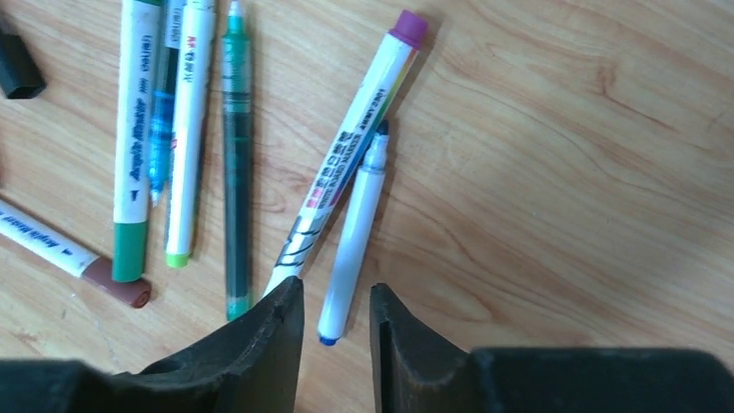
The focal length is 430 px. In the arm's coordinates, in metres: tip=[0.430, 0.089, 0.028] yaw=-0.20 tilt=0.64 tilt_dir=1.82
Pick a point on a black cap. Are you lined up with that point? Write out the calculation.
Black cap: at (2, 45)
Spot straight below the gripper: (342, 281)
Offset right in the picture ≈ -0.145 m
Offset up in the picture ≈ 0.086 m
Picture right, in the arm's axes = (cos(yaw), sin(yaw)) = (cos(-0.20), sin(-0.20)) = (0.980, -0.199)
Picture up, in the arm's axes = (-sin(yaw), cos(yaw)) = (0.199, 0.980)
Move = offset right × picture right + offset up × picture up = -0.145 × (0.980, -0.199) + 0.086 × (0.199, 0.980) = (-0.125, 0.113) m
Target = tip + move = (0.430, 0.089) + (-0.125, 0.113) = (0.305, 0.202) m
Length of the move = √((-0.125)² + 0.113²) = 0.169 m
Lined up (within 0.02 m)? 0.169 ≥ 0.02, so no
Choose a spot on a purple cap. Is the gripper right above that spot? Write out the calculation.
Purple cap: at (410, 27)
Spot straight below the gripper: (342, 281)
Offset right in the picture ≈ 0.023 m
Offset up in the picture ≈ 0.082 m
Picture right, in the arm's axes = (cos(yaw), sin(yaw)) = (cos(-0.20), sin(-0.20)) = (0.980, -0.199)
Picture up, in the arm's axes = (-sin(yaw), cos(yaw)) = (0.199, 0.980)
Move = offset right × picture right + offset up × picture up = 0.023 × (0.980, -0.199) + 0.082 × (0.199, 0.980) = (0.039, 0.076) m
Target = tip + move = (0.430, 0.089) + (0.039, 0.076) = (0.469, 0.165) m
Length of the move = √(0.039² + 0.076²) = 0.085 m
Lined up (within 0.02 m)? 0.085 ≥ 0.02, so no
